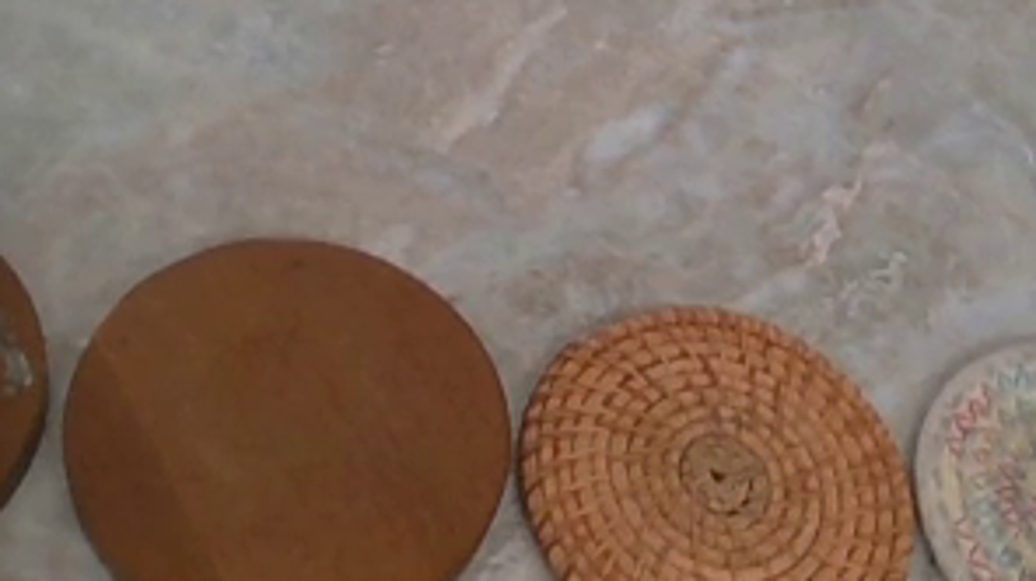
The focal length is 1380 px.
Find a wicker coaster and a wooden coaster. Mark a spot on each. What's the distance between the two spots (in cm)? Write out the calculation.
Wicker coaster: at (715, 477), depth: about 36.2 cm
Wooden coaster: at (285, 414), depth: about 34.0 cm
Gap in the image plane: about 11.1 cm
Depth gap = 36.2 - 34.0 = 2.2 cm
Distance = sqrt(gap in the image plane^2 + depth gap^2) = sqrt(11.1^2 + 2.2^2) = 11.3 cm
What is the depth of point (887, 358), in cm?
40.0
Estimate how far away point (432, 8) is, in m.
0.44
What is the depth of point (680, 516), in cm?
35.3
